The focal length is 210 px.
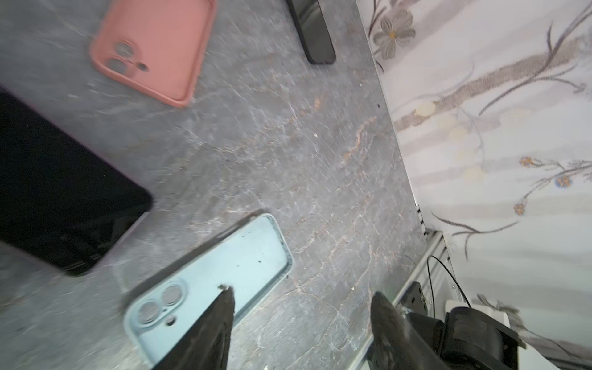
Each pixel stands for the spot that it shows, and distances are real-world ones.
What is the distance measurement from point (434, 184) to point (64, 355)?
68.3 centimetres

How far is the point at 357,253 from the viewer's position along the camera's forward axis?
1.137 ft

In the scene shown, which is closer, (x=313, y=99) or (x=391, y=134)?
(x=313, y=99)

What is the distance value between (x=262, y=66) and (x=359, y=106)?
223 mm

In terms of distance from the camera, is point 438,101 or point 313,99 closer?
point 313,99

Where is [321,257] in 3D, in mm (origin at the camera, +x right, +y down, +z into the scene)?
(26, 100, 294)

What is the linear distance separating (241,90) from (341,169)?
0.20 meters

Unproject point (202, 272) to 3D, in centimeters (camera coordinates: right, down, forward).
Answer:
(-9.7, 8.0, 19.8)

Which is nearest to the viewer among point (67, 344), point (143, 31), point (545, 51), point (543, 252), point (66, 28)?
point (67, 344)

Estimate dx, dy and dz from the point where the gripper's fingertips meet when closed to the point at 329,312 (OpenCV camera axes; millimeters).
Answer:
(38, 117, 193)

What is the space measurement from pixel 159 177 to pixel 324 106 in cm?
26.7

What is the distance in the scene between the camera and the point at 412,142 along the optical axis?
58.2 cm

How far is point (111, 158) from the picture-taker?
0.561 ft

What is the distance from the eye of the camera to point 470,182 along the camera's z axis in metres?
0.51

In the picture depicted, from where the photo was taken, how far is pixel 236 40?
0.27m

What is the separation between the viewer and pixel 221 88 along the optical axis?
0.800 ft

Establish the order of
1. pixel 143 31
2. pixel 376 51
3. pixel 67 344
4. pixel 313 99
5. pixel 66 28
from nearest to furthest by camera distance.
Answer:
pixel 67 344, pixel 66 28, pixel 143 31, pixel 313 99, pixel 376 51

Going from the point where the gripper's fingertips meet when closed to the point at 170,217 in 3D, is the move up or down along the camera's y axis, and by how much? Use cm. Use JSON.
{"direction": "up", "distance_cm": 2.1}

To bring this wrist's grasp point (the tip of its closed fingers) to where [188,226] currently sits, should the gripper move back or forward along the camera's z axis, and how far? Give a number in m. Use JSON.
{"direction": "forward", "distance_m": 0.104}

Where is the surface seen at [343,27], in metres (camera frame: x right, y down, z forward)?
(0.088, -0.316, 0.449)

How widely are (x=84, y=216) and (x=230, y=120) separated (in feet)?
0.49

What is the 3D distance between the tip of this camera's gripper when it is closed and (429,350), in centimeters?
5.0

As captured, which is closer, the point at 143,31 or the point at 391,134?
the point at 143,31

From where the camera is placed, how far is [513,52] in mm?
409

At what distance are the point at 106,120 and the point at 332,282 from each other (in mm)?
305

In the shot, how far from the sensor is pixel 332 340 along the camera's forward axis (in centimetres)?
28.1

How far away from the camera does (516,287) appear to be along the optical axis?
498 mm
